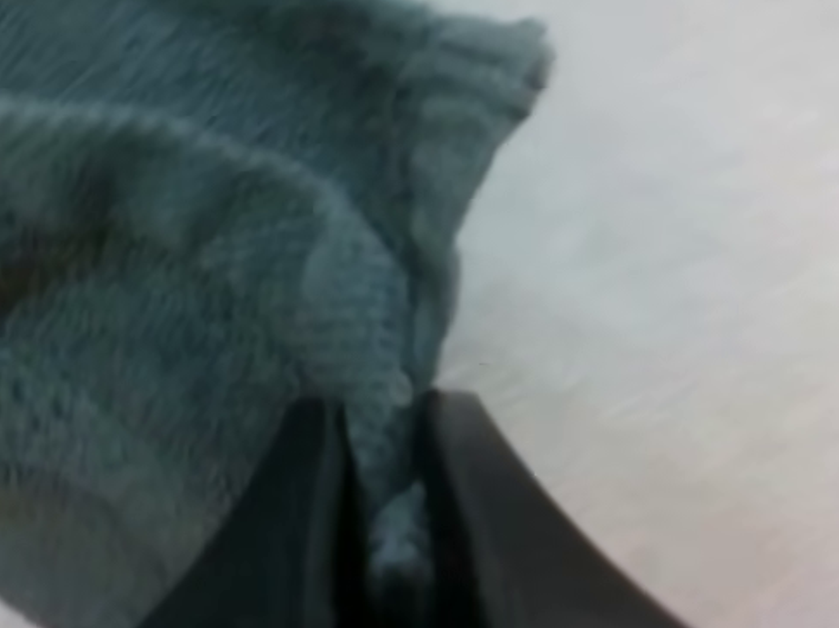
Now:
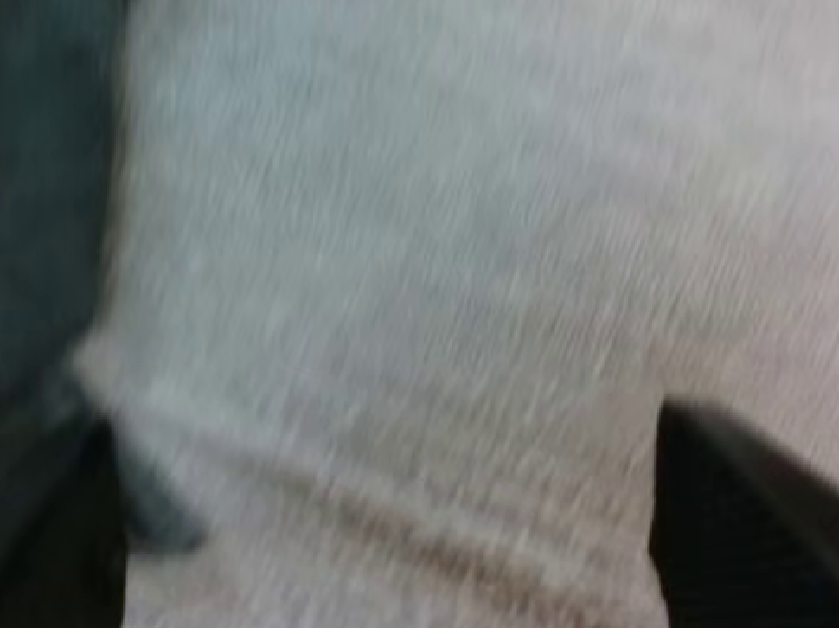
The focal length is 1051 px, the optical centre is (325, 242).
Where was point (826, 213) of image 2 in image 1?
out of view
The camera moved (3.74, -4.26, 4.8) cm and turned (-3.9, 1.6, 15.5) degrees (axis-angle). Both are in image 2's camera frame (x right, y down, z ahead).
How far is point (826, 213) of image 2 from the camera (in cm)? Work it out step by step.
In image 1: out of view, so can't triangulate
Depth ≈ 34.5 cm
